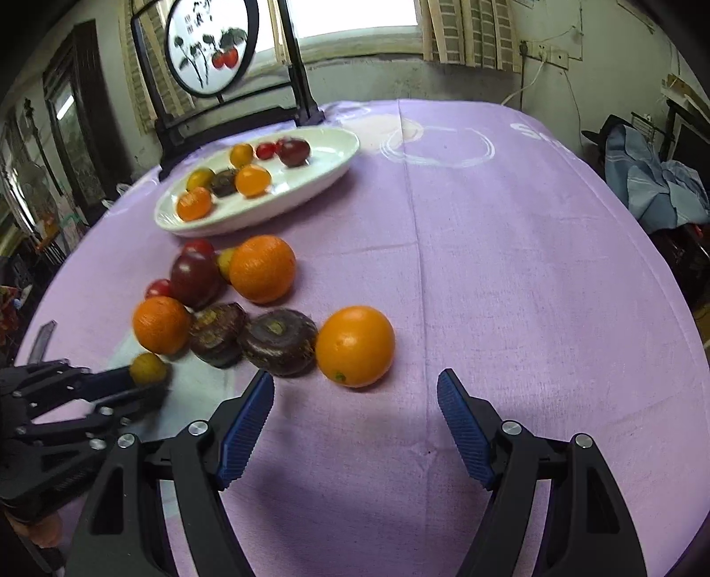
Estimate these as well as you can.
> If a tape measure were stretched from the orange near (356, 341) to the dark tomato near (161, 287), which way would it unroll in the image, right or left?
left
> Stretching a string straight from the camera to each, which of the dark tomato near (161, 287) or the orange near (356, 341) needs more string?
the dark tomato
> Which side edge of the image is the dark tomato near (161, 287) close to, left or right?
left
